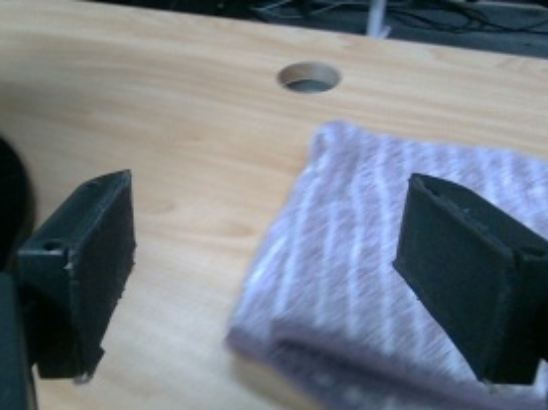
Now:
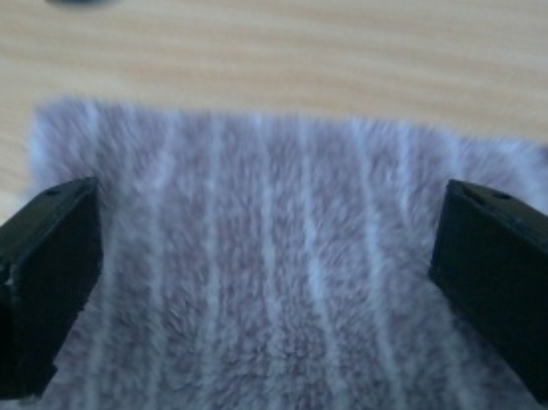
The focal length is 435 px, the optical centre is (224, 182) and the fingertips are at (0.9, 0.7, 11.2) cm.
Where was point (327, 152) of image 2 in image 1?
[463, 157]
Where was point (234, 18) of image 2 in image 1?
[398, 106]
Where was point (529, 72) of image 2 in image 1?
out of view
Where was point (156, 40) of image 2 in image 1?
[353, 112]
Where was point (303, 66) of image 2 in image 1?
[444, 132]
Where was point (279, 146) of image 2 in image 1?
[438, 154]
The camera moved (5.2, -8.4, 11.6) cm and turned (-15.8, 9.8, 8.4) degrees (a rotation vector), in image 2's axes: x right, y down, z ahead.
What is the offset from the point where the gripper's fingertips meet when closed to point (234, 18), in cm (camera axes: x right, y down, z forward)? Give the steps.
In image 1: (398, 106)
Lens distortion: small
Without the rotation = (398, 106) rotated by (15.8, -9.8, -8.4) degrees = (306, -41)
Parallax in x = 306 − 234 = 72 px
Pixels from centre = 306 − 224 = 82 px
Depth = (focal length × move right − pixels from centre × move ahead) ÷ parallax = (435 × 5.2 − 82 × 11.6) ÷ 72 = (2262 − 951.2) ÷ 72 = 1310.8 ÷ 72 = 18.2 cm
Right of the camera = (x − centre x) × depth ÷ focal length = (234 − 224) × 18.2 ÷ 435 = 0.4 cm
Down from the camera = (y − centre y) × depth ÷ focal length = (18 − 182) × 18.2 ÷ 435 = -6.9 cm
From the fingertips = (right, down, depth) − fingertips = (0.4, -6.9, 18.2) − (0.9, 0.7, 11.2) = (-0.5, -7.6, 7.0) cm
Would the fingertips close on that exact spot? no
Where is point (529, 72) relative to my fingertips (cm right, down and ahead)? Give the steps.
In image 1: out of view, so can't triangulate
Depth ≈ 15.6 cm
Right of the camera ≈ 11.1 cm
Down from the camera ≈ -4.0 cm
From the fingertips = (right, down, depth) − fingertips = (11.1, -4.0, 15.6) − (0.9, 0.7, 11.2) = (10.2, -4.7, 4.4) cm
Would the fingertips close on that exact spot? no
